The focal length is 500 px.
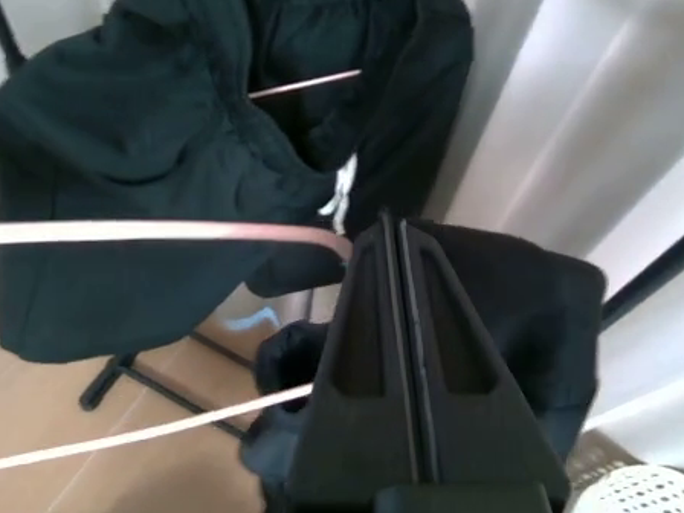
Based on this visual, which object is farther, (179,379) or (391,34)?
(179,379)

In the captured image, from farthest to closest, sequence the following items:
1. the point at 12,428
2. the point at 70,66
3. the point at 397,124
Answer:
the point at 12,428 → the point at 397,124 → the point at 70,66

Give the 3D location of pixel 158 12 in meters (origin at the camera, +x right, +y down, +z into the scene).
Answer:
(-0.124, -0.164, 0.335)

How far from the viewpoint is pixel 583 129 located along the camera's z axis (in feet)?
1.79

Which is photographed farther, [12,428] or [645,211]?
[12,428]

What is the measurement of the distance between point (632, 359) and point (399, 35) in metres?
0.68

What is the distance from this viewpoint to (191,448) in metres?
1.11

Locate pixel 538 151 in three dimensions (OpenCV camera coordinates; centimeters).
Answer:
(23.4, -12.4, 57.7)

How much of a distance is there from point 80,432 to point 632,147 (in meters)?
1.16

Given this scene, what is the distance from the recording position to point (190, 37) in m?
0.35

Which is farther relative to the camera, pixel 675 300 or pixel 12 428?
pixel 12 428

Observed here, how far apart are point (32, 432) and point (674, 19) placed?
128.7cm

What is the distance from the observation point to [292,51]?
0.41m

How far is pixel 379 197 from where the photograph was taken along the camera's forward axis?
1.928ft

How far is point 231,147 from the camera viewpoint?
41.2cm

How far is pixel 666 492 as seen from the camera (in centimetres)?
101.5

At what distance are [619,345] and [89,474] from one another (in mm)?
1071

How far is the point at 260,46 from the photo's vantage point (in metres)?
0.40

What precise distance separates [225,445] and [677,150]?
1037mm

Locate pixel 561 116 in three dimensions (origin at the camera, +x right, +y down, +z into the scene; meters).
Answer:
(0.244, -0.155, 0.538)

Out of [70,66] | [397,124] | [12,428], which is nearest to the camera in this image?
[70,66]

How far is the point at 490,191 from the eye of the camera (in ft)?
2.07

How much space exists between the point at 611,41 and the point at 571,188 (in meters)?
0.18
